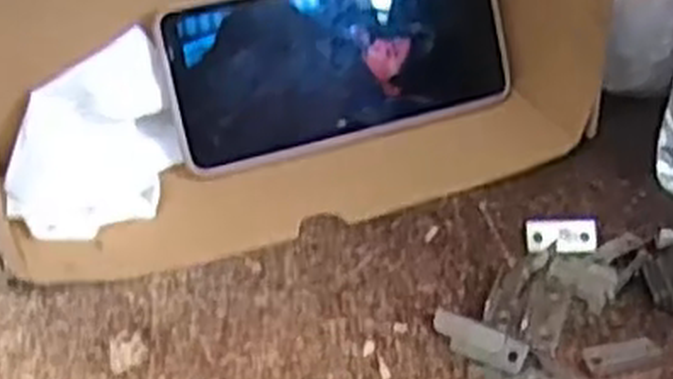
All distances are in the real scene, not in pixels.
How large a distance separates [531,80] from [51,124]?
0.229m

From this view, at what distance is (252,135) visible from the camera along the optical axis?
18.35 inches

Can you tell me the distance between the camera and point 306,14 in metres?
0.467

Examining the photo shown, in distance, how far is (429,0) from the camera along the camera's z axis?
1.590 ft

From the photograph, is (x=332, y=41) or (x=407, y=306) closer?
(x=407, y=306)

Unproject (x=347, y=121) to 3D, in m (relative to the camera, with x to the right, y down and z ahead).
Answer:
(0.005, -0.032, 0.478)

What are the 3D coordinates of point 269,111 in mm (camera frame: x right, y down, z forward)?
(-31, -36, 467)

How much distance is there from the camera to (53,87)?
44.6 centimetres

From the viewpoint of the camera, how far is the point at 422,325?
400 millimetres

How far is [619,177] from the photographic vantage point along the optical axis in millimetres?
471

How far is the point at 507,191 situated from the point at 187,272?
14.9 centimetres

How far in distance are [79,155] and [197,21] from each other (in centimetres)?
8.0

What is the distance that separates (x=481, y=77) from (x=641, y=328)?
159mm

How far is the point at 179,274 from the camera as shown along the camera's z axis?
1.389ft

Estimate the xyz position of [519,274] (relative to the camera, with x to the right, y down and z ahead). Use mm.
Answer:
(75, 35, 419)

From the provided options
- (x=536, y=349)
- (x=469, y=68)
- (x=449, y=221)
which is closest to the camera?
(x=536, y=349)

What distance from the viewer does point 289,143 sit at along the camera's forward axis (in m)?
0.472

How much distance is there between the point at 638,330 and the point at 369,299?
0.346 ft

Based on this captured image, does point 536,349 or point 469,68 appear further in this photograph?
point 469,68

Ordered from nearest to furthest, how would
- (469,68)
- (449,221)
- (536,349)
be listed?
(536,349) < (449,221) < (469,68)

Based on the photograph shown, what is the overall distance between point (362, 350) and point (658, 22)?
19.8 centimetres

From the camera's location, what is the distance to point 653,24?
450mm

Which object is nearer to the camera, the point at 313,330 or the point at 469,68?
the point at 313,330
